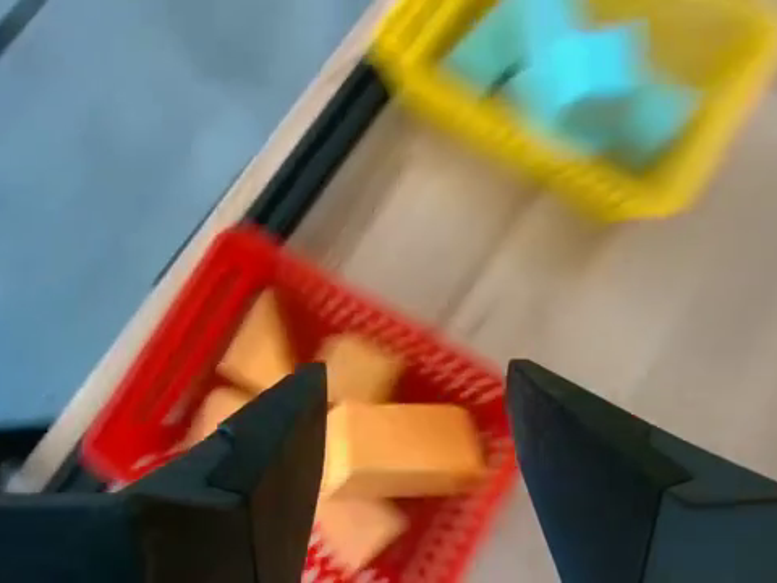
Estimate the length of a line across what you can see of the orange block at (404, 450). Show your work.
Actual size ≈ 3.8 cm
Endpoints: (404, 404), (404, 496)
Apparent size = 496 - 404 = 92 px
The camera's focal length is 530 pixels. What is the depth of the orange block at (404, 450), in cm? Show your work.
Depth = focal length · actual size / apparent size = 530 · 3.8 / 92 = 21.9 cm
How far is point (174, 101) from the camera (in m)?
1.207
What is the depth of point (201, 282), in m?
0.228
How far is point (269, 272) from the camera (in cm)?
24.9
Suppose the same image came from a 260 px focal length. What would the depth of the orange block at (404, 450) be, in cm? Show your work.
Depth = focal length · actual size / apparent size = 260 · 3.8 / 92 = 10.7 cm
